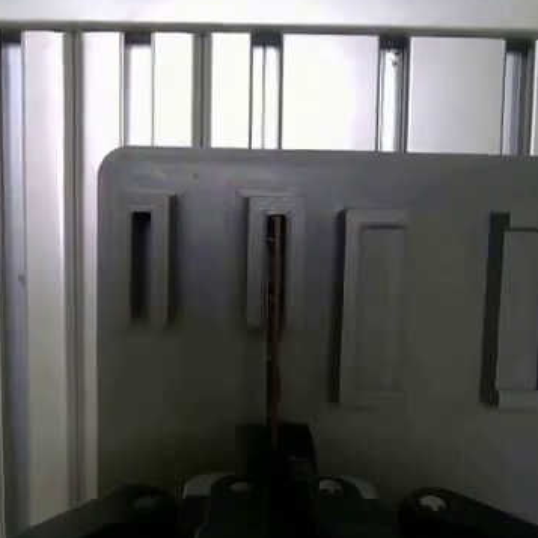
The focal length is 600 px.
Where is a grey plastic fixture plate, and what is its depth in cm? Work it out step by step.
Position in the image: (461, 356)
Edge pixels: (398, 495), (406, 156)
Apparent size = √((406 - 398)² + (495 - 156)²) = 339 px
Actual size ≈ 10.5 cm
Distance = focal length · actual size / apparent size = 600 · 10.5 / 339 = 18.6 cm
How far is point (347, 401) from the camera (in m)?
0.174
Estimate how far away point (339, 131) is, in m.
0.184
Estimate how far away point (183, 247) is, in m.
0.178
